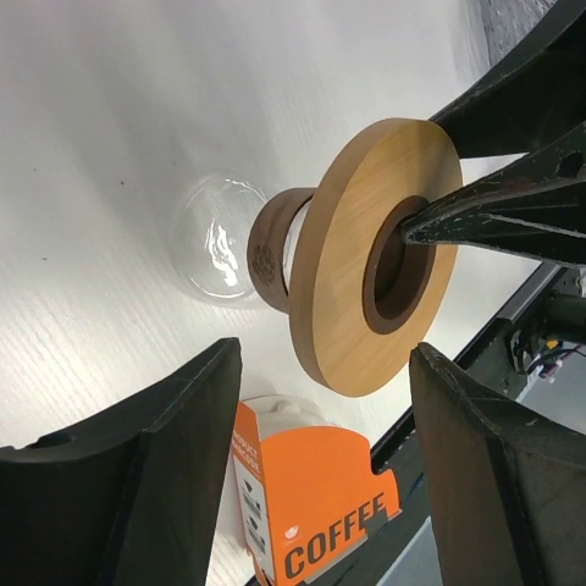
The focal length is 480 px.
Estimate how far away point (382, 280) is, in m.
0.215
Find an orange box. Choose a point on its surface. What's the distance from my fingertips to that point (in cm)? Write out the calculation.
Where the fingertips would meet: pixel (323, 355), depth ≈ 14.9 cm
Orange box: pixel (315, 501), depth ≈ 34.0 cm
Ahead = object depth - fingertip depth = 34.0 - 14.9 = 19.1 cm
Right of the fingertips ≈ -0.4 cm
Down from the fingertips ≈ 12.9 cm
Total distance = √(ahead² + right² + down²) = √(19.1² + (-0.4)² + 12.9²) = 23.1 cm
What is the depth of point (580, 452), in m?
0.067
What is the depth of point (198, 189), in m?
0.303
